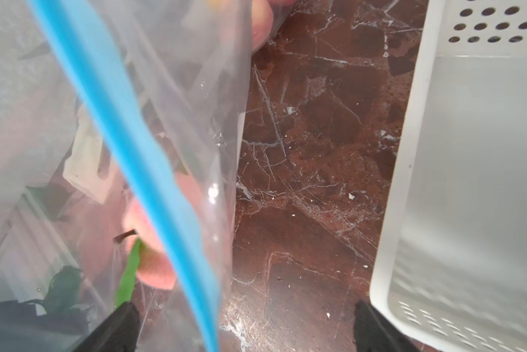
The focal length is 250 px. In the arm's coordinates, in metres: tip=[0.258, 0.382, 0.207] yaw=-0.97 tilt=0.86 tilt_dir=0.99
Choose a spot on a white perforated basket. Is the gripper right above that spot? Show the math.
White perforated basket: at (493, 273)
Spot straight below the gripper: (320, 277)
Gap right in the image ≈ 0.141 m
Gap up in the image ≈ 0.009 m
Image right, in the arm's axes = (cos(yaw), sin(yaw)) = (cos(-0.97), sin(-0.97)) = (0.565, -0.825)
Image up, in the arm's axes = (-sin(yaw), cos(yaw)) = (0.825, 0.565)
Move = gap right · image right + gap up · image up = 0.141 · (0.565, -0.825) + 0.009 · (0.825, 0.565) = (0.087, -0.111) m
New position = tip + move = (0.258, 0.382) + (0.087, -0.111) = (0.345, 0.271) m
Distance to move = √(0.087² + (-0.111)²) = 0.141 m
Lined up (within 0.02 m)? 0.141 ≥ 0.02, so no
